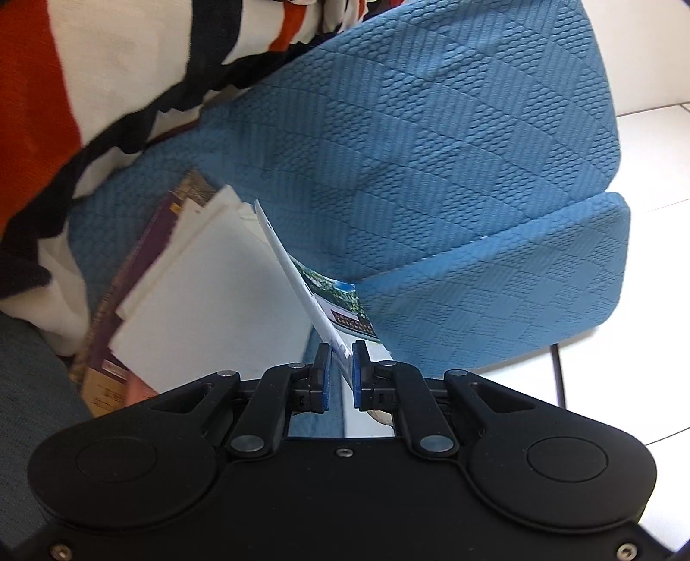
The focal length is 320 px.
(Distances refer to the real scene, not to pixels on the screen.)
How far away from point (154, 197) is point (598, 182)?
593 mm

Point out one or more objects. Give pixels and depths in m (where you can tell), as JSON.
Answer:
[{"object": "thin glossy booklet", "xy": [319, 297]}, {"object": "blue sofa", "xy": [431, 173], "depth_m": 0.419}, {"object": "striped blanket", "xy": [86, 77]}]

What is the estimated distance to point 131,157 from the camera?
0.236 metres

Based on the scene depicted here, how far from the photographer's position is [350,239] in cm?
50.8

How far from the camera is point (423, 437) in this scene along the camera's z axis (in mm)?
61

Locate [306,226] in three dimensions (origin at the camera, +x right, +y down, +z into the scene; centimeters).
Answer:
(-5.8, -7.1, 48.5)

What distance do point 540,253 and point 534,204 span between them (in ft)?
0.257

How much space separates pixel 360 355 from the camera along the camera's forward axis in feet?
0.398

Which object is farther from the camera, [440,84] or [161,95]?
[440,84]

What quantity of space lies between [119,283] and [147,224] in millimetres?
72

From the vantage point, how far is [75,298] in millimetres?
158

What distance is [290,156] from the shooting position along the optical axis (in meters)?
0.423

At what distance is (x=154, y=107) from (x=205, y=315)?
0.173m

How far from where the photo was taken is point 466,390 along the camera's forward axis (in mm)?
83

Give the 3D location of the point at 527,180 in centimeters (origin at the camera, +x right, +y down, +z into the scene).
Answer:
(26.6, -13.4, 40.1)

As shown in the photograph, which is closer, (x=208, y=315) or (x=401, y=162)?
(x=208, y=315)

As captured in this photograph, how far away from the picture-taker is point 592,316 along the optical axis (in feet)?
1.755

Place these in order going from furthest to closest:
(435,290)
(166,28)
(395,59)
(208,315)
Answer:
1. (435,290)
2. (395,59)
3. (208,315)
4. (166,28)
